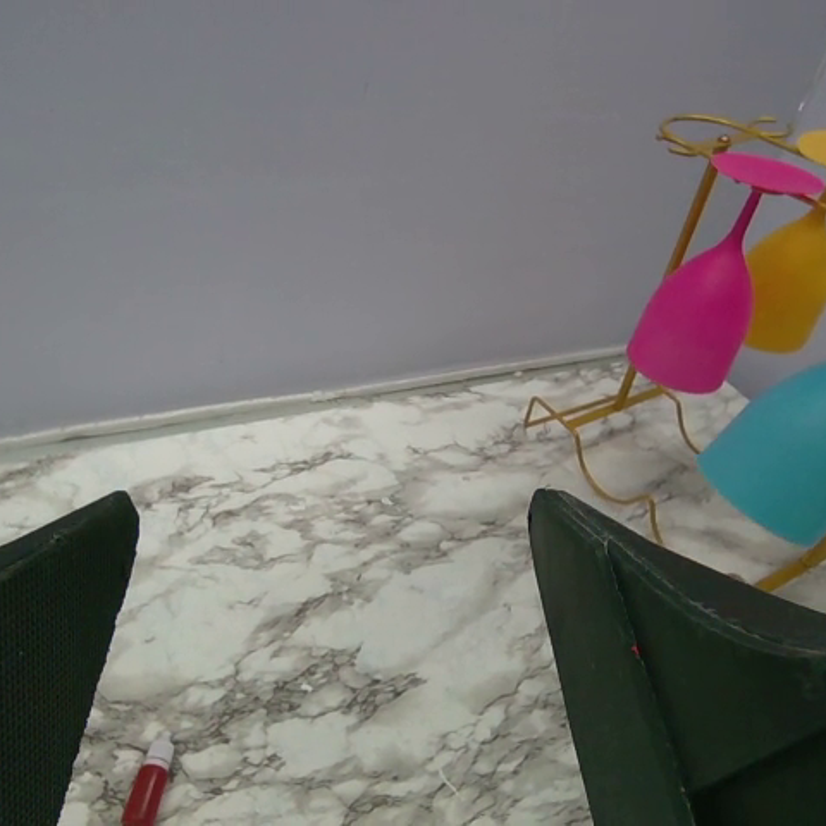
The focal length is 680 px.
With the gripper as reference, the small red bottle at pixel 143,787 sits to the left.
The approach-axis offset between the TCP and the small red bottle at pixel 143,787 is 13mm.
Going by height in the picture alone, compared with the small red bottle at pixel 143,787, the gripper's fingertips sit higher.
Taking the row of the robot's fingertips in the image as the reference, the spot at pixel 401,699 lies below it.
